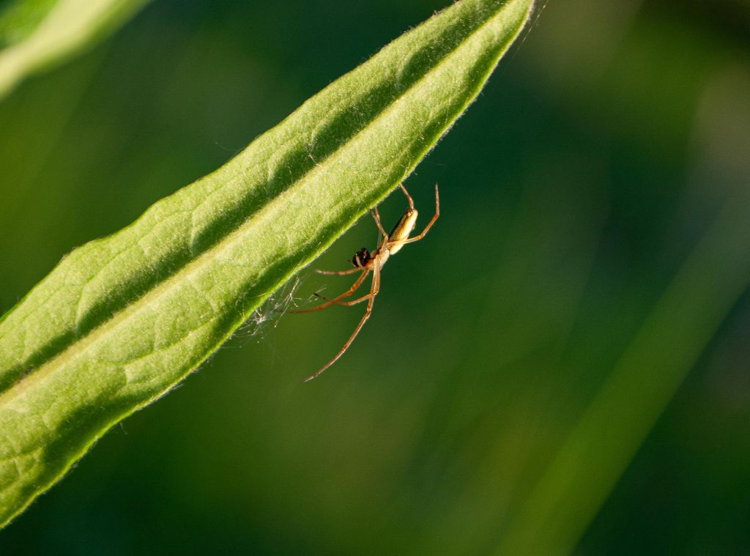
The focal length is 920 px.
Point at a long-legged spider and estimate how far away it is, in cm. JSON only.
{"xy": [374, 265], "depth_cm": 9.8}
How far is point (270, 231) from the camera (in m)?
0.061
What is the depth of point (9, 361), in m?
0.060
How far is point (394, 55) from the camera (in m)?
0.061
